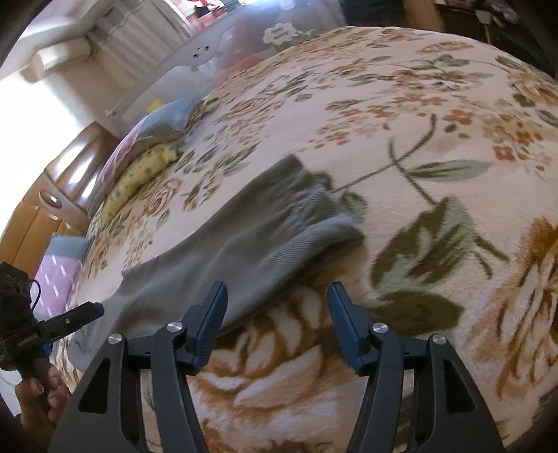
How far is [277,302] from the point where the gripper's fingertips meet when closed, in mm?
27

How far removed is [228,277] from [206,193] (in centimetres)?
19.5

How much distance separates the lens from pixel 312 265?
14.8 centimetres

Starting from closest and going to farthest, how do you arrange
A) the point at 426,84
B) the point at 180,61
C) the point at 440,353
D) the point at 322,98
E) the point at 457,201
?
the point at 440,353, the point at 457,201, the point at 426,84, the point at 322,98, the point at 180,61

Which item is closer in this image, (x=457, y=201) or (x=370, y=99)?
(x=457, y=201)

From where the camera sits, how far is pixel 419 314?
0.095 metres

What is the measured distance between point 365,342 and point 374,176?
14.7 centimetres

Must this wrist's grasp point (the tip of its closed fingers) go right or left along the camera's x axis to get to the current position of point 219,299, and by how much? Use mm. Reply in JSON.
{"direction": "left", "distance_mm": 31}

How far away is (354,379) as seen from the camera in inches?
3.62

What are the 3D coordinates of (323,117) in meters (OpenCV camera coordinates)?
(0.071, -0.171, 0.289)

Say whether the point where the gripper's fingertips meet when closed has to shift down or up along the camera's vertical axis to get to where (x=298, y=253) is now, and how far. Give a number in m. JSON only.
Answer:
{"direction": "up", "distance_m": 0.021}

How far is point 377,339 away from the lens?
0.223 feet

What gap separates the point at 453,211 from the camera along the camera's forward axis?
4.42 inches

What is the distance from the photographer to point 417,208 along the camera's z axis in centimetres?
13.2

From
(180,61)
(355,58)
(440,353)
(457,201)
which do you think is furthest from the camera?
(180,61)

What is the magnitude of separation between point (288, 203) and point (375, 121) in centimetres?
16.1

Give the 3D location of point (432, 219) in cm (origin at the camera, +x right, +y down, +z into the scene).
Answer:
(10.7, -0.7, 12.0)

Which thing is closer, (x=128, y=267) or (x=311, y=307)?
(x=311, y=307)

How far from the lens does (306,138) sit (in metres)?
0.274

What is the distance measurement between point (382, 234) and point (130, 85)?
2725 mm

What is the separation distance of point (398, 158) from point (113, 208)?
88.2 cm

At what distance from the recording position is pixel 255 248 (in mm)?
181

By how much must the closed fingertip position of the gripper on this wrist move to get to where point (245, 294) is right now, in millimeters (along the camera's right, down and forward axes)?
(-24, 12, 26)

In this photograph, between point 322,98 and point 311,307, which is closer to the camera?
point 311,307

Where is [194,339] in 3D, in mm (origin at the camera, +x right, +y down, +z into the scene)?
(-32, 42, 71)

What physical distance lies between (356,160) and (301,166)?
58 mm

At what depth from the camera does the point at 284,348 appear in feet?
0.413
